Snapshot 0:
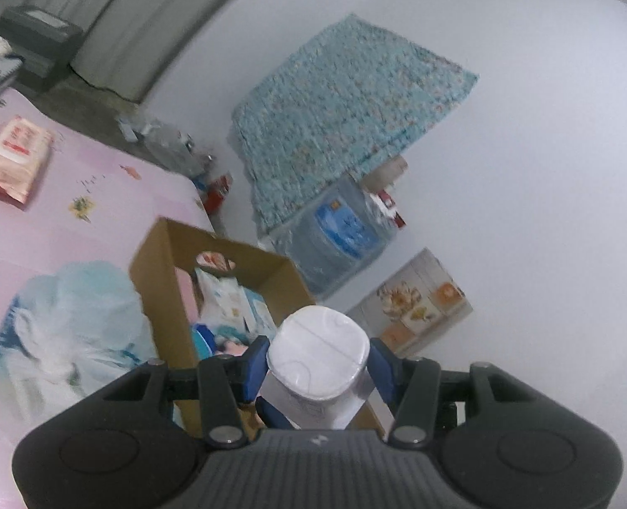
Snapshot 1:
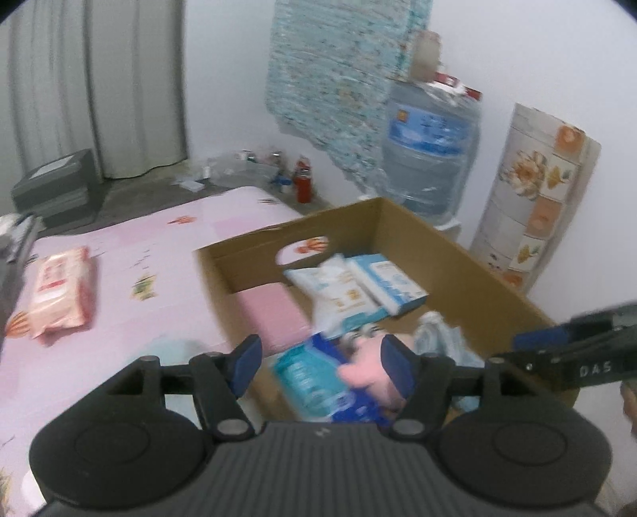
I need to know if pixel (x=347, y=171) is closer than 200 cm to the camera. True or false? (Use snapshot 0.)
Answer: true
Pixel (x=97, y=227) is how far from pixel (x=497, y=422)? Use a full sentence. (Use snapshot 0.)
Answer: The distance separating pixel (x=497, y=422) and pixel (x=97, y=227) is roughly 54.7 cm.
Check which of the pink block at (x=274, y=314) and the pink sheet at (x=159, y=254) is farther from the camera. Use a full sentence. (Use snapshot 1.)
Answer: Of the pink block at (x=274, y=314) and the pink sheet at (x=159, y=254), the more remote from the camera is the pink sheet.
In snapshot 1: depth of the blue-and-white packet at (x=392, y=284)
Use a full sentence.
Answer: From where the picture was taken, the blue-and-white packet at (x=392, y=284) is about 40.9 cm away.
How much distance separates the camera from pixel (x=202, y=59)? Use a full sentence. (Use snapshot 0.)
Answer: The distance between the lens and pixel (x=202, y=59) is 161.0 cm.
